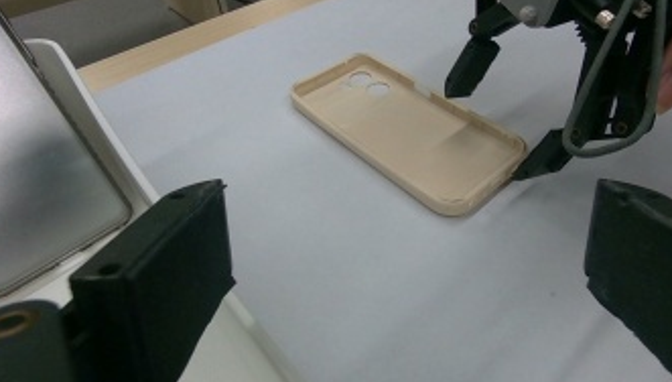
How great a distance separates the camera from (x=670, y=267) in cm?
7.1

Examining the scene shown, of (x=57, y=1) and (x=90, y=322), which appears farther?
(x=57, y=1)

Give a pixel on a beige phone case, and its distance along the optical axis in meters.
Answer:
(411, 131), 0.306 meters

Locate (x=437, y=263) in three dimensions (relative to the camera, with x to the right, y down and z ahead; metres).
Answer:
(0.054, 0.038, 0.231)

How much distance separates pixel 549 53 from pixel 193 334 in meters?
0.38

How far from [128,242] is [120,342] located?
15mm

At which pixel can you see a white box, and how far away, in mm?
(74, 88), 218 mm

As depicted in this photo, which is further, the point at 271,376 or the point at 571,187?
the point at 571,187

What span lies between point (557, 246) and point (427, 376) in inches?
4.00

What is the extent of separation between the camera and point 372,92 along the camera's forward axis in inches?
13.44

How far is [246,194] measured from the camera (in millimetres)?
279

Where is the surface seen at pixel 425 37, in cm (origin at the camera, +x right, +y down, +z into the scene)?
(8.3, -14.2, 39.6)

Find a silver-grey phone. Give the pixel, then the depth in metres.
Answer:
(13,161), 0.235 metres

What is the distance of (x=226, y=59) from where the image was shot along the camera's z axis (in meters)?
0.40

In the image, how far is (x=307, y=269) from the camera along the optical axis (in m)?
0.24

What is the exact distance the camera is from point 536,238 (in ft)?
0.77

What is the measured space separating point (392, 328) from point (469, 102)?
19.0 centimetres

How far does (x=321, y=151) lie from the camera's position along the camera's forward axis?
0.30 m

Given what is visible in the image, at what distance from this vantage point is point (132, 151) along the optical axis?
1.042 ft

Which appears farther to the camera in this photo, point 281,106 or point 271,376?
point 281,106
